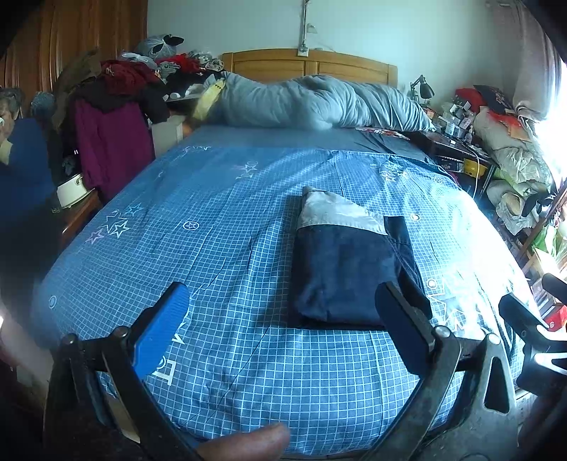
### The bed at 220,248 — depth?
457 millimeters

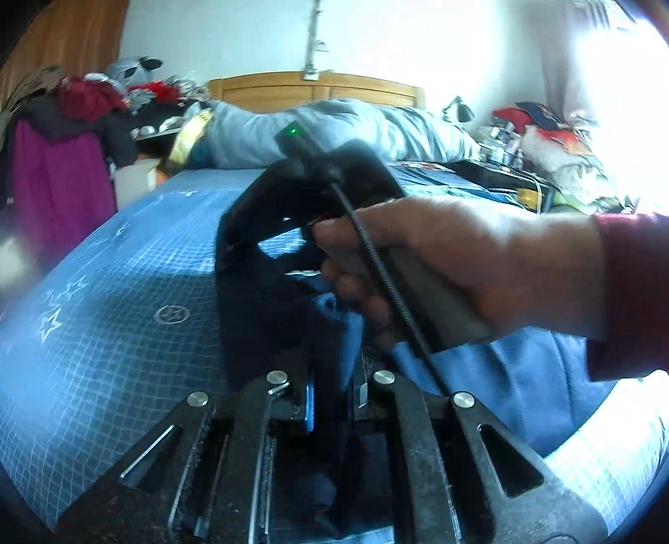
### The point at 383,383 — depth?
79 millimeters

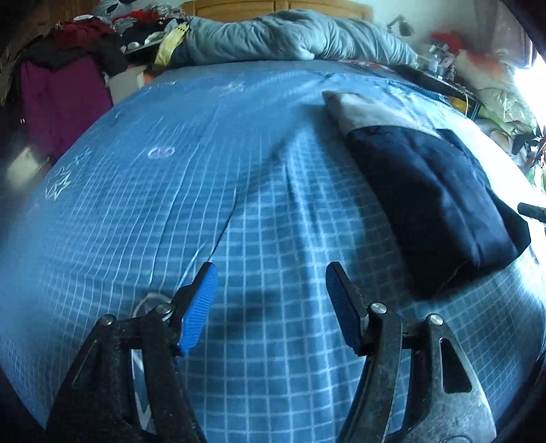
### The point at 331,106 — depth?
332 millimeters

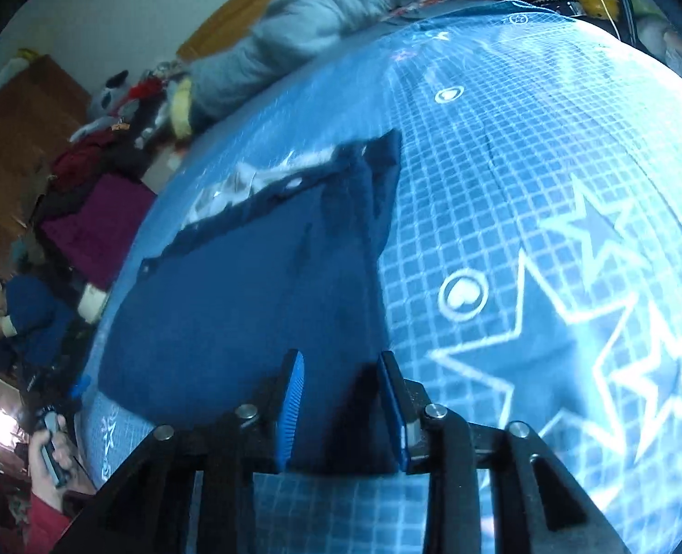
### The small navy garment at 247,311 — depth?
218 millimeters

